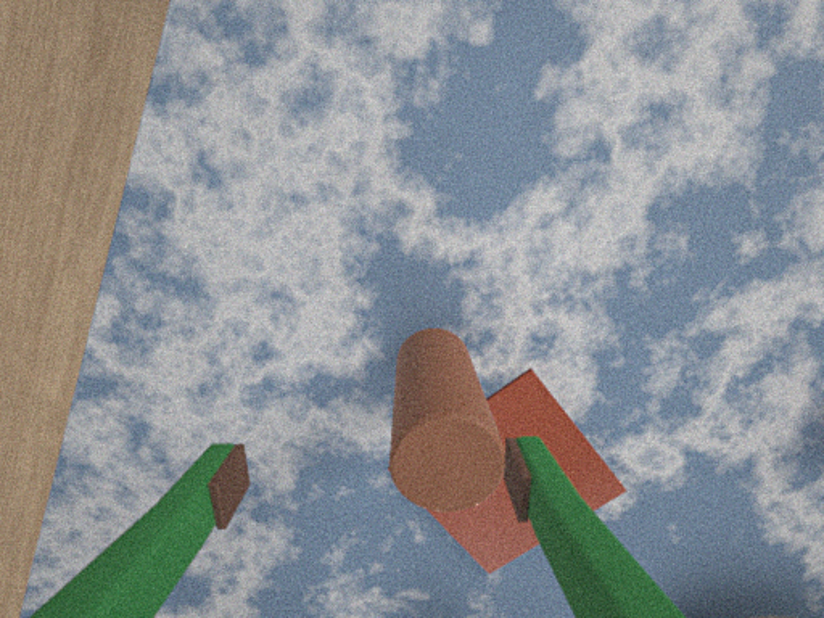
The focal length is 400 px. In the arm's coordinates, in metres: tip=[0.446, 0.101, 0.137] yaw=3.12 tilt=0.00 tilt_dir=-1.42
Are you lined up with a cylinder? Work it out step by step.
Cylinder: pixel (441, 427)
Where the gripper would land: (392, 331)
Gap right in the picture ≈ 0.018 m
Gap up in the picture ≈ -0.003 m
Picture right, in the arm's axes = (cos(yaw), sin(yaw)) = (cos(3.12), sin(3.12)) = (-1.000, 0.022)
Picture up, in the arm's axes = (-sin(yaw), cos(yaw)) = (-0.022, -1.000)
Move = gap right × picture right + gap up × picture up = 0.018 × (-1.000, 0.022) + (-0.003) × (-0.022, -1.000) = (-0.018, 0.003) m
New position = tip + move = (0.446, 0.101) + (-0.018, 0.003) = (0.428, 0.104) m
Length of the move = √((-0.018)² + 0.003²) = 0.018 m
Lined up (within 0.02 m)? 0.018 < 0.02, so yes
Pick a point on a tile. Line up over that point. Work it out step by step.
Tile: pixel (568, 444)
Where the gripper would land: (392, 331)
Gap right in the picture ≈ 0.094 m
Gap up in the picture ≈ -0.067 m
Picture right, in the arm's axes = (cos(yaw), sin(yaw)) = (cos(3.12), sin(3.12)) = (-1.000, 0.022)
Picture up, in the arm's axes = (-sin(yaw), cos(yaw)) = (-0.022, -1.000)
Move = gap right × picture right + gap up × picture up = 0.094 × (-1.000, 0.022) + (-0.067) × (-0.022, -1.000) = (-0.093, 0.069) m
New position = tip + move = (0.446, 0.101) + (-0.093, 0.069) = (0.353, 0.170) m
Length of the move = √((-0.093)² + 0.069²) = 0.116 m
Already lined up (within 0.02 m)? 0.116 ≥ 0.02, so no
